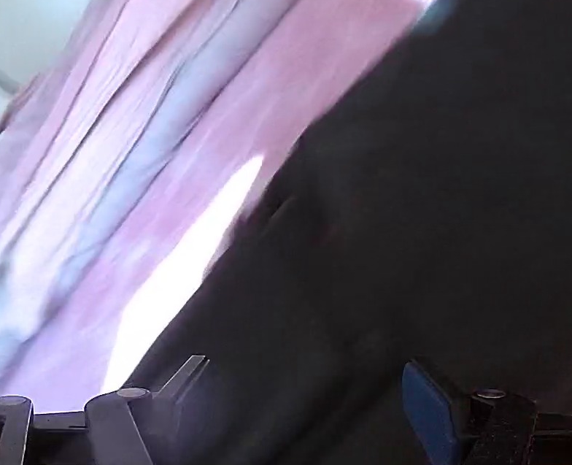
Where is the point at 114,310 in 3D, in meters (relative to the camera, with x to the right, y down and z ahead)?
(-0.204, 0.092, 0.616)

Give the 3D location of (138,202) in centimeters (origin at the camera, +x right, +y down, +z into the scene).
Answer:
(-21.6, -4.4, 77.5)

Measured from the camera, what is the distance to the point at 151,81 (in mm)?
726

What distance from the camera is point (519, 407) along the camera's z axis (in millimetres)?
86

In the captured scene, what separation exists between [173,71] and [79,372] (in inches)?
16.56

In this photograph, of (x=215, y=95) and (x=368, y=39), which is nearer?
(x=368, y=39)

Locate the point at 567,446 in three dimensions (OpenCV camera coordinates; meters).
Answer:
(0.048, 0.037, 0.078)

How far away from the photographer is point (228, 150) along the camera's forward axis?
0.610 m

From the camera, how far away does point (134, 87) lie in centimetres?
72.5

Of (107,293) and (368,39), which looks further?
(107,293)

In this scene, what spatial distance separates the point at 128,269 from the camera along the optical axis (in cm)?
65.3

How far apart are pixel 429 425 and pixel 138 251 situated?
1.972ft

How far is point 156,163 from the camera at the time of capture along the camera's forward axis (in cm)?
76.9

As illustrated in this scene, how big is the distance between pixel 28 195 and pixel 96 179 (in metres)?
0.113

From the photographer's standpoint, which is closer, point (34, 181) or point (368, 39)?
point (368, 39)

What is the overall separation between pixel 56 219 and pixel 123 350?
1.072 feet

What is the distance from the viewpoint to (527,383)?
158mm

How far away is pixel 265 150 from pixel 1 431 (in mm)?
467

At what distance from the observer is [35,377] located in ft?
2.439

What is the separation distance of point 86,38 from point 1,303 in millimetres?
431

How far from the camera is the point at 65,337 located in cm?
72.4
